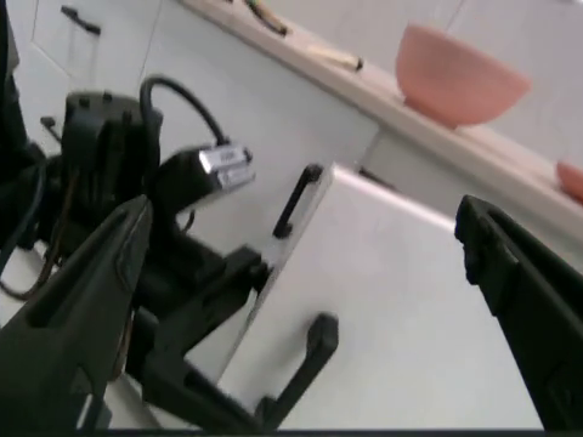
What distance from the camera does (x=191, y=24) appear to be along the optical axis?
546 mm

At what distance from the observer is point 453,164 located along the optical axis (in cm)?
36.6

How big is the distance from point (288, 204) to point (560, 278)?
383 millimetres

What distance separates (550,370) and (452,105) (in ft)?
1.223

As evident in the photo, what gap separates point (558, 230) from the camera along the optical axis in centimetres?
32.5

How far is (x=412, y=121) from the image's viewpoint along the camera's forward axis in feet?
1.237

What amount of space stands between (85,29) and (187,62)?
332 mm

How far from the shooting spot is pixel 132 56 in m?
0.652

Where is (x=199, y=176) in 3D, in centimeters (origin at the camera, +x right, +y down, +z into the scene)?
(-5.2, -2.4, 21.9)

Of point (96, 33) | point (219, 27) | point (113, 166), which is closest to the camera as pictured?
point (113, 166)

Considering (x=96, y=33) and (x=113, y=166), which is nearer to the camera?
(x=113, y=166)

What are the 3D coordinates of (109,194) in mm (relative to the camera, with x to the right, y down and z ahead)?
(-110, -14, 232)

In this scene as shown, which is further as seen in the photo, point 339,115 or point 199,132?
point 199,132

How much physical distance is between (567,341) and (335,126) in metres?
0.378

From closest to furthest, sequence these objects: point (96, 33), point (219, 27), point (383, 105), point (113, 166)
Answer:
point (113, 166), point (383, 105), point (219, 27), point (96, 33)

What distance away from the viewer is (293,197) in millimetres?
457

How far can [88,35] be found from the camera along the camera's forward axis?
74.5 cm

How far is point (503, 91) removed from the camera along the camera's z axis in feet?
1.253

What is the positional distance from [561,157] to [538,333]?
87.2cm

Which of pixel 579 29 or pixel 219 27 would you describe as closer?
pixel 219 27

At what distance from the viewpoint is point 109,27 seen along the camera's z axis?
0.687 m

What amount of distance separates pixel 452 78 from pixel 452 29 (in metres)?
0.597

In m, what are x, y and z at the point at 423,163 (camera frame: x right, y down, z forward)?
(0.126, -0.053, 0.384)
